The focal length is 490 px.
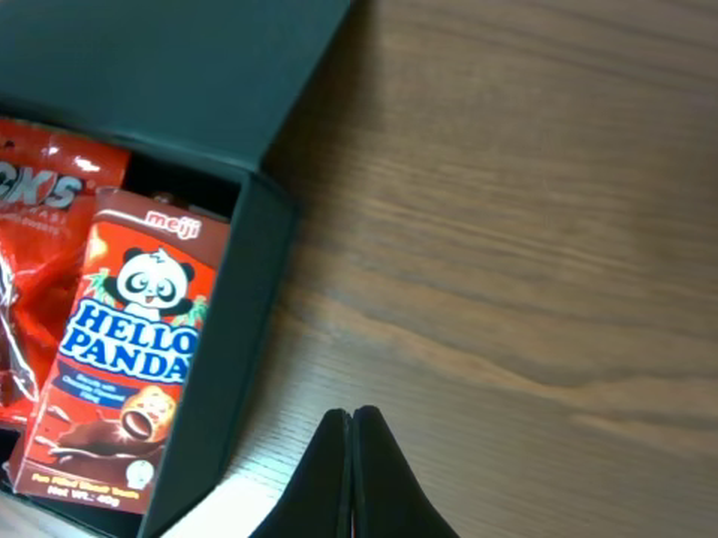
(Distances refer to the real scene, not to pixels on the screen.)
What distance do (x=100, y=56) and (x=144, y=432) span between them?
193 millimetres

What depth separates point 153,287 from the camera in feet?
0.712

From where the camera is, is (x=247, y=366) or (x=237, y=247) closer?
(x=237, y=247)

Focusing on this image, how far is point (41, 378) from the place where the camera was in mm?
236

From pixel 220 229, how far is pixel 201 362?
0.201 feet

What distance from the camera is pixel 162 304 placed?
0.218 metres

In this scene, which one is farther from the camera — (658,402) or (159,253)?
(658,402)

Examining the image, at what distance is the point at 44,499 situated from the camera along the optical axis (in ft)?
0.725

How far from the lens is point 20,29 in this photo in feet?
0.854

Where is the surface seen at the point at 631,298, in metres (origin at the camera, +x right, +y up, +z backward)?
(0.147, -0.016, -0.265)

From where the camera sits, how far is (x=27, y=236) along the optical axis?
0.777ft

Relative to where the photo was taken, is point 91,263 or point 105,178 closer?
point 91,263

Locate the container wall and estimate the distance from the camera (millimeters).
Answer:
(232, 301), 235 millimeters

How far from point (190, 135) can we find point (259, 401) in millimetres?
158

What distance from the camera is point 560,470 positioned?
26.4 cm

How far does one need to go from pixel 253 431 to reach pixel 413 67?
0.782 feet

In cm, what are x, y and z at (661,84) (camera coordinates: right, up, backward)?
(16.7, 10.2, -27.0)

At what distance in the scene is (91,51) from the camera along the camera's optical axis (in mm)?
250
